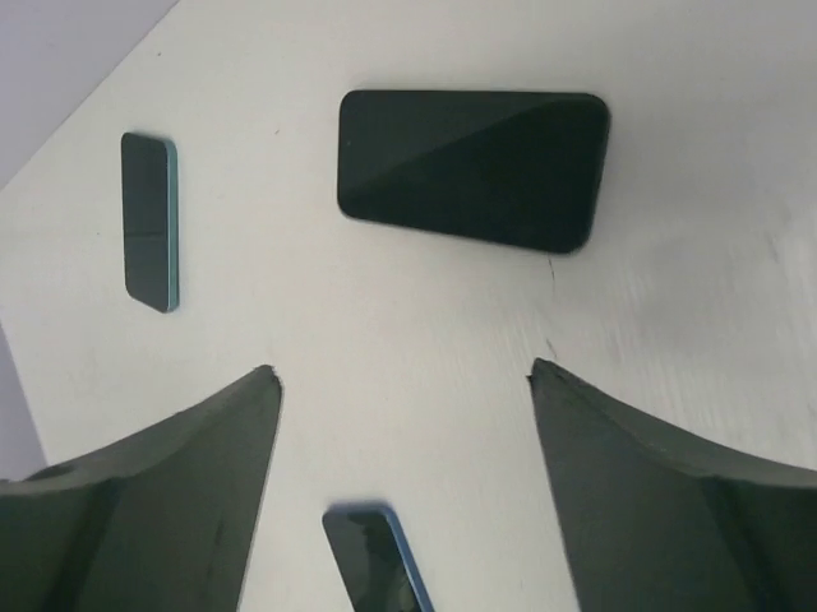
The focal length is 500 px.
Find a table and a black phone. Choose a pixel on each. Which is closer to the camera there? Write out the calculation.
Table: at (715, 255), depth ≈ 20.1 cm
Black phone: at (472, 168), depth ≈ 24.9 cm
Comparison: 20.1 < 24.9
Closer to the camera: table
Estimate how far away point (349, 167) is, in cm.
28.8
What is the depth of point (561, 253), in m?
0.233
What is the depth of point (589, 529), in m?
0.101
